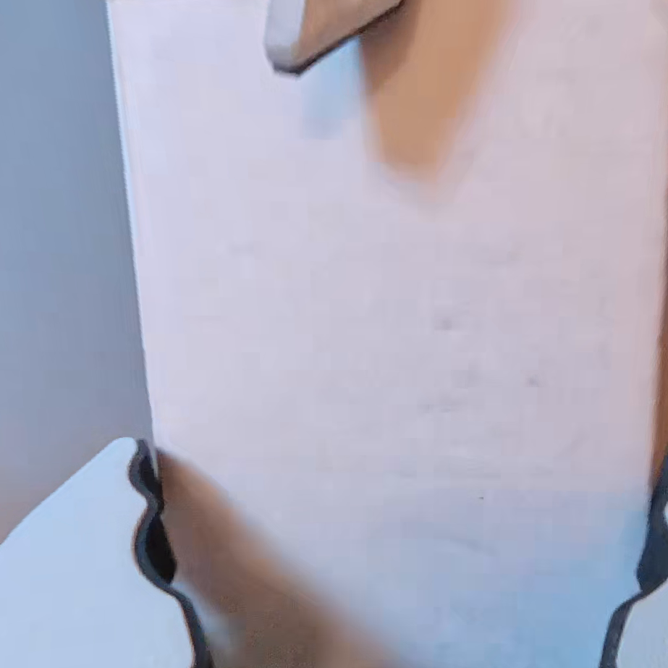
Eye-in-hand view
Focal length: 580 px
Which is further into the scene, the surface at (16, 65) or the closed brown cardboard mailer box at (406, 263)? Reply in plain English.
The surface at (16, 65) is the more distant one.
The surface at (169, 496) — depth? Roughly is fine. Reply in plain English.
I'd say 12 centimeters.
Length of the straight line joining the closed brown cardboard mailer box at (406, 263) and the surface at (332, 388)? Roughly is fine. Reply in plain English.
~3 centimeters
